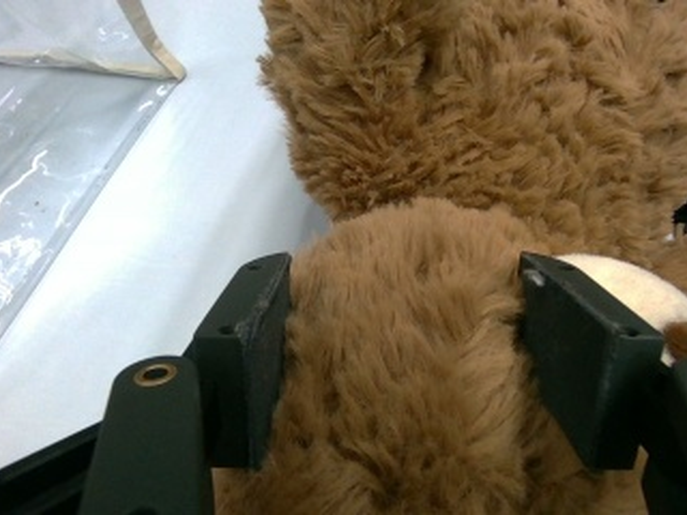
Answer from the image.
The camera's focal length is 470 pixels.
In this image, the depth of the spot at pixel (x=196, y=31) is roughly 34.2 centimeters.
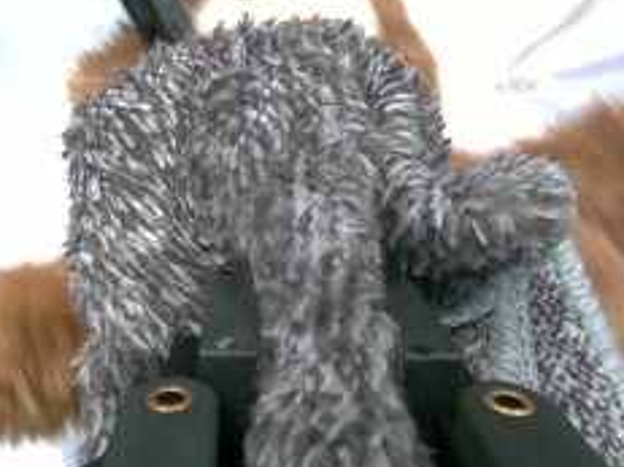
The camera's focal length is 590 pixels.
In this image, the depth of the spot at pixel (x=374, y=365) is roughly 7.2 centimeters.
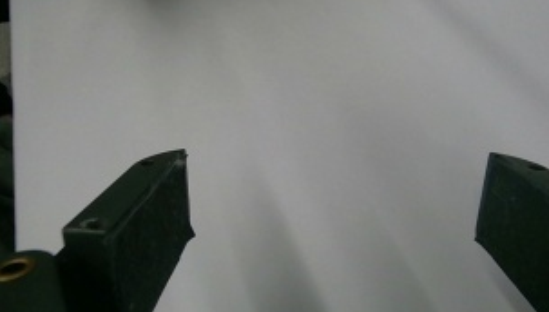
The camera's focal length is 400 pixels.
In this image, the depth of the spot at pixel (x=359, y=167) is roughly 15.1 centimeters.
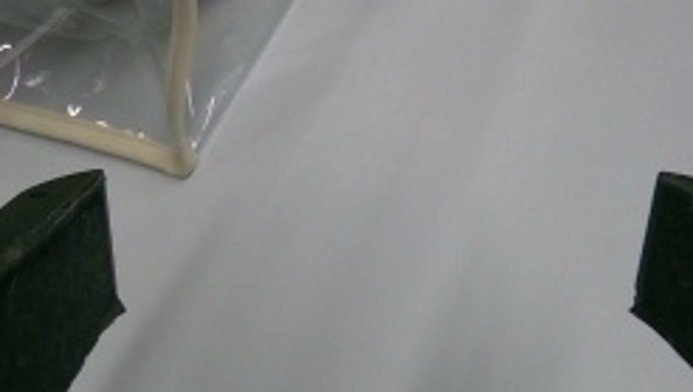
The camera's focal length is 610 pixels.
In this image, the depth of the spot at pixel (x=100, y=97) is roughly 27.2 centimeters.
